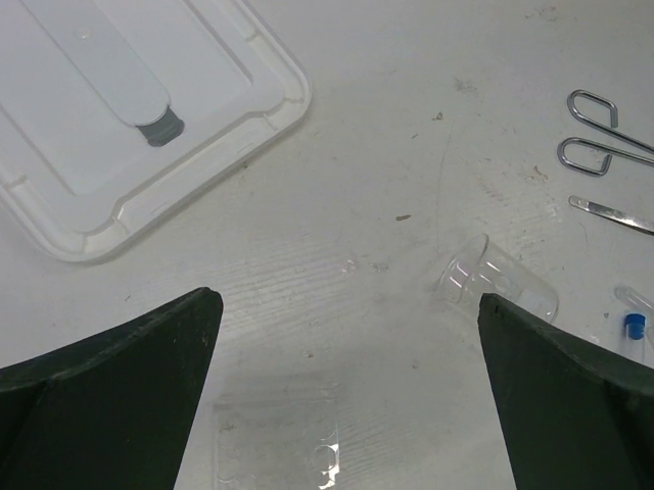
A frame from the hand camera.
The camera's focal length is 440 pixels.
1. Please indicate whether the gripper jaws are to the right or left of the white lid located at x=62, y=71 in the image.
right
2. Straight-line check: does the small vial located at x=634, y=322 lie more than 70 cm from the fingertips? Write 1 for yes and 0 for no.
0
3. To get the small vial located at x=634, y=322 to the white lid located at x=62, y=71, which way does it have to go in the frame: down or up?
up
